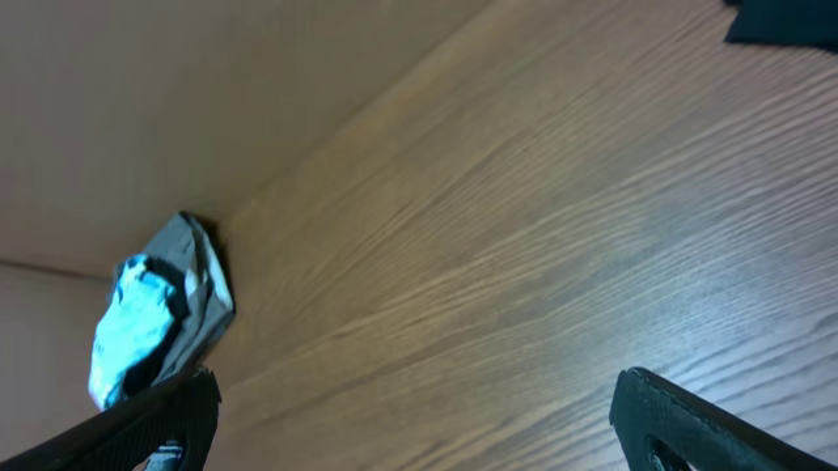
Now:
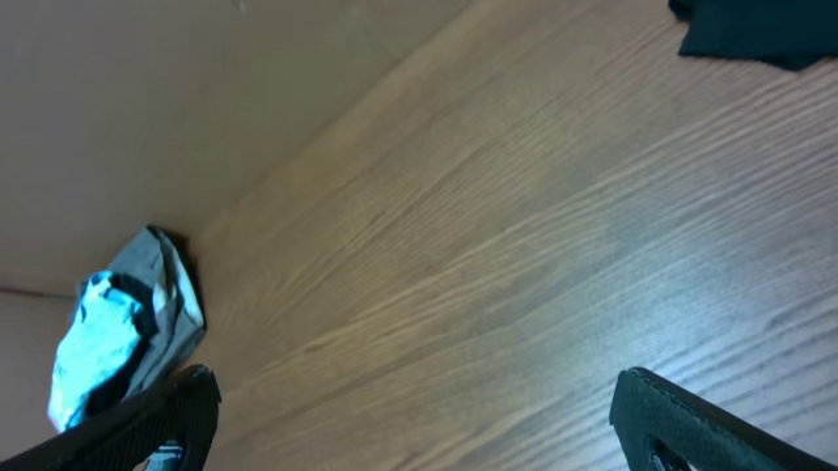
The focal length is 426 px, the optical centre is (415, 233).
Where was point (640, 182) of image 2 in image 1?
[680, 175]
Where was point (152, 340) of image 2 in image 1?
[184, 322]
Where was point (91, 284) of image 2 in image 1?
[127, 267]
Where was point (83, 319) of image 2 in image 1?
[120, 300]
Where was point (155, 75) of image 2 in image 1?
[189, 63]
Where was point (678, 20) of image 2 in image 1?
[726, 4]
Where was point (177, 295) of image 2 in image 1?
[208, 279]
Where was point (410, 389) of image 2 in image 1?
[436, 378]
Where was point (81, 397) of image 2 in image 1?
[119, 374]
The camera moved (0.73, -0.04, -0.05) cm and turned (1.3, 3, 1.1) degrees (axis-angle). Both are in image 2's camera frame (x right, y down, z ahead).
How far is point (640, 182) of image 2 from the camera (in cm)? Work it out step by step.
Same point in image 1: (680, 175)
Lens distortion: small
With the camera's turn undone = (680, 175) rotated by (-1.3, -3, -1.1) degrees = (648, 182)
Shift in x = 648 - 640 = 8 px, too small to triangulate
Depth ~ 36.7 cm
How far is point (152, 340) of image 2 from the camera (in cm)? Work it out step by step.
Same point in image 1: (184, 322)
Lens distortion: small
With the camera's turn undone = (184, 322) rotated by (-1.3, -3, -1.1) degrees = (155, 340)
Shift in x = 155 - 152 = 3 px, too small to triangulate
Depth ~ 68.2 cm
